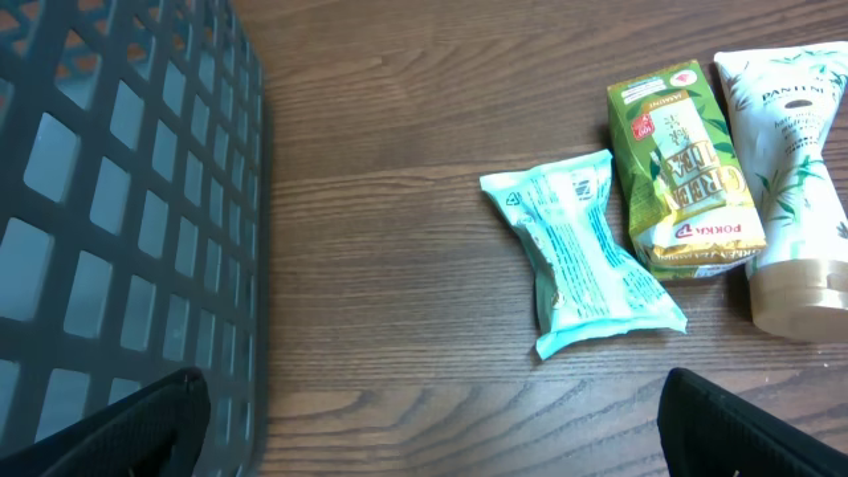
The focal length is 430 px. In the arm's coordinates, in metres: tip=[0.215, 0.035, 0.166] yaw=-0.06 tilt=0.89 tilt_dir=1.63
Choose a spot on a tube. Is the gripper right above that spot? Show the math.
Tube: pixel (782, 81)
Spot straight below the gripper: (466, 419)
Error right in the picture ≈ 0.210 m
Error up in the picture ≈ 0.198 m
Picture right, in the arm's axes = (cos(yaw), sin(yaw)) = (cos(-0.06), sin(-0.06)) = (0.998, -0.060)
Picture up, in the arm's axes = (-sin(yaw), cos(yaw)) = (0.060, 0.998)
Move = error right · picture right + error up · picture up = 0.210 · (0.998, -0.060) + 0.198 · (0.060, 0.998) = (0.221, 0.185) m
Goal = tip + move = (0.215, 0.035) + (0.221, 0.185) = (0.436, 0.220) m
Distance to move = √(0.221² + 0.185²) = 0.288 m
Lined up (within 0.02 m)? 0.288 ≥ 0.02, so no
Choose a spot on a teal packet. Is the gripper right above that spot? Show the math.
Teal packet: pixel (602, 298)
Spot straight below the gripper: (466, 419)
Error right in the picture ≈ 0.079 m
Error up in the picture ≈ 0.061 m
Picture right, in the arm's axes = (cos(yaw), sin(yaw)) = (cos(-0.06), sin(-0.06)) = (0.998, -0.060)
Picture up, in the arm's axes = (-sin(yaw), cos(yaw)) = (0.060, 0.998)
Move = error right · picture right + error up · picture up = 0.079 · (0.998, -0.060) + 0.061 · (0.060, 0.998) = (0.083, 0.056) m
Goal = tip + move = (0.215, 0.035) + (0.083, 0.056) = (0.298, 0.091) m
Distance to move = √(0.083² + 0.056²) = 0.100 m
Lined up (within 0.02 m)? 0.100 ≥ 0.02, so no
